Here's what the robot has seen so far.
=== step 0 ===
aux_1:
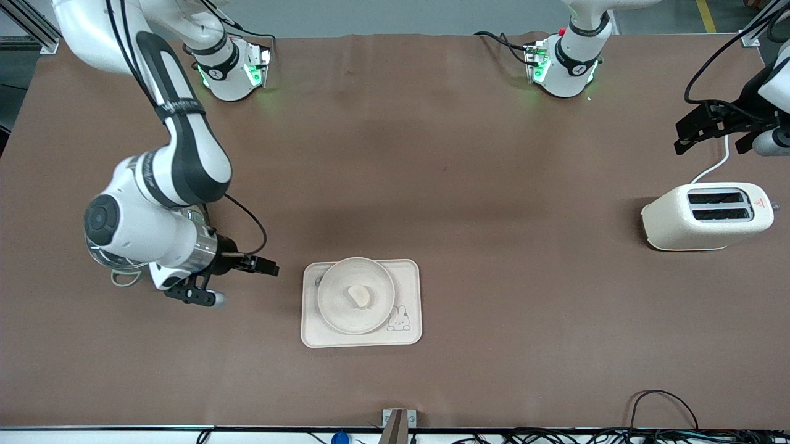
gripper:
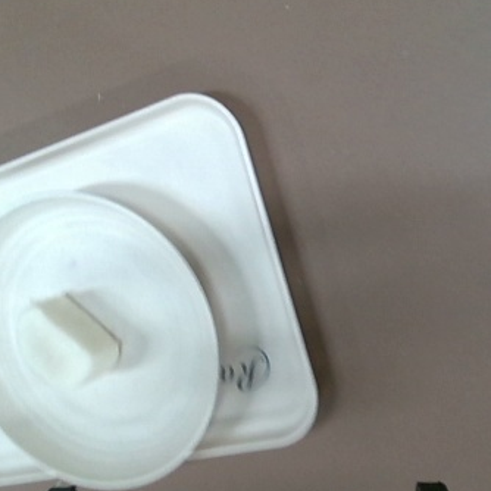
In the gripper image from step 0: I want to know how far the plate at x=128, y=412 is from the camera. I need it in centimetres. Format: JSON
{"value_cm": 40.1}
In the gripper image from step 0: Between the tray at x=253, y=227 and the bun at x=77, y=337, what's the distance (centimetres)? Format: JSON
{"value_cm": 13.1}
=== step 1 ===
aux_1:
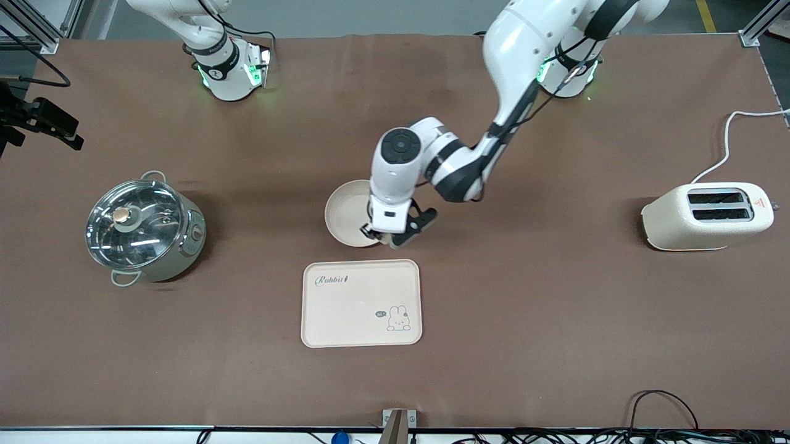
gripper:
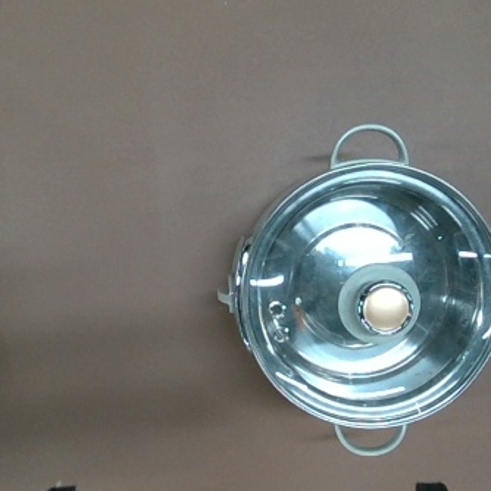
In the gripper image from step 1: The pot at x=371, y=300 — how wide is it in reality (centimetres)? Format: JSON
{"value_cm": 24.5}
